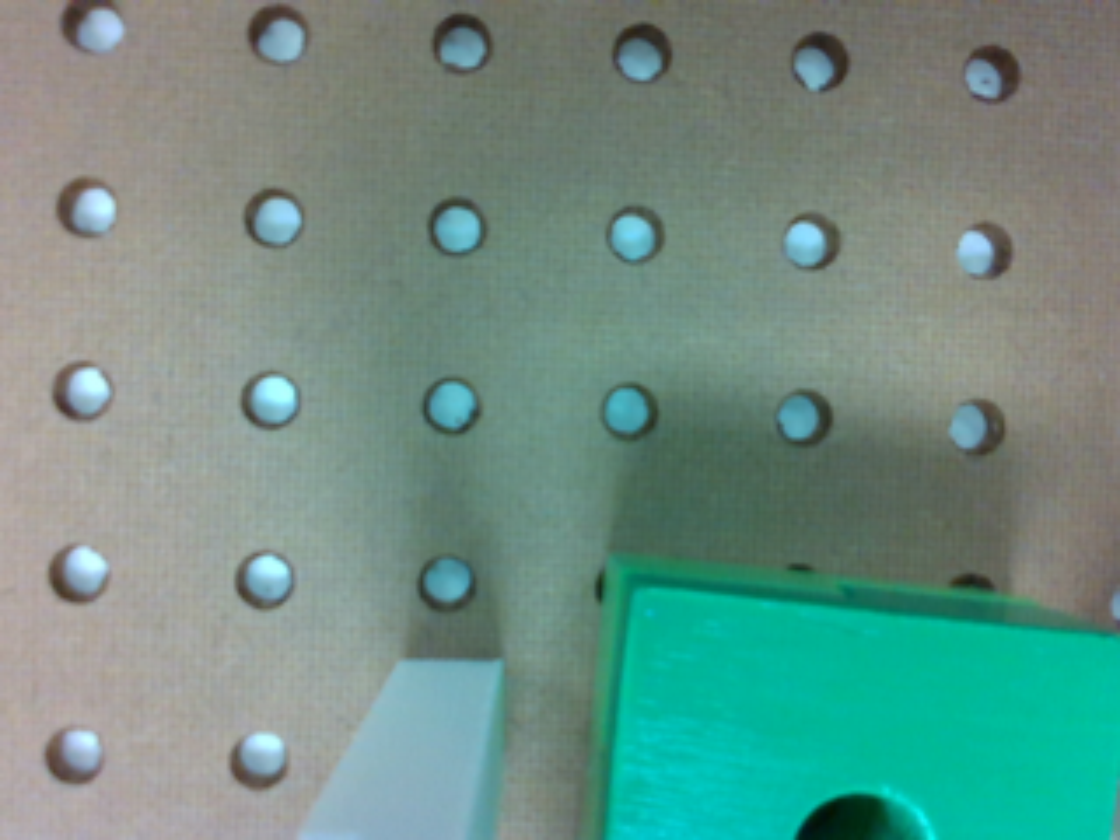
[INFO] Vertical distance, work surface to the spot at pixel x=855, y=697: 3 centimeters.
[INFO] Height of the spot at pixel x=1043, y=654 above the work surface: 3 centimeters.
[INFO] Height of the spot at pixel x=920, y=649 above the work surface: 3 centimeters.
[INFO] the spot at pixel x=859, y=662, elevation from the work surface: 3 centimeters.
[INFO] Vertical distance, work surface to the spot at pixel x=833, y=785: 3 centimeters.
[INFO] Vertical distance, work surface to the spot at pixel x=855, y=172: 0 centimeters.
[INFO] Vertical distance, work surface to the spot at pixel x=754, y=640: 3 centimeters.
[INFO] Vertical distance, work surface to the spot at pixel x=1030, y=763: 3 centimeters.
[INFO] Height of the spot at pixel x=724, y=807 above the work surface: 3 centimeters.
